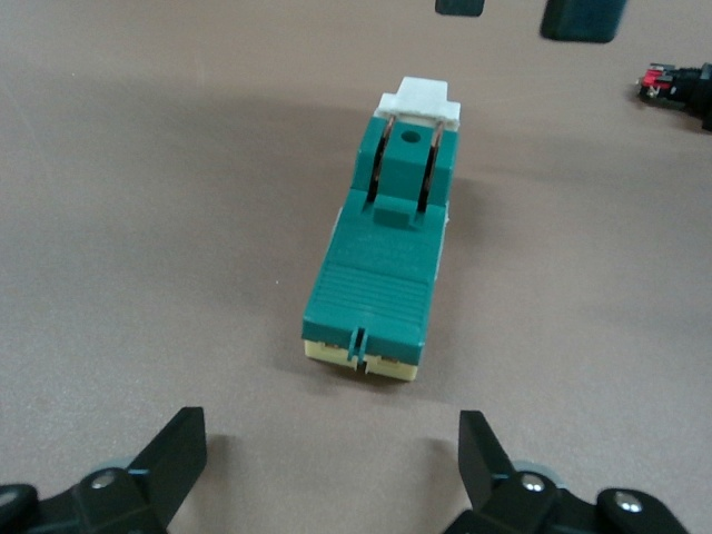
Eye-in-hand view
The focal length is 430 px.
Q: The white lever or the load switch, farther from camera?
A: The white lever is further.
Q: Before I pick it up, is the load switch wider than 0.031 m? (Y/N)
A: Y
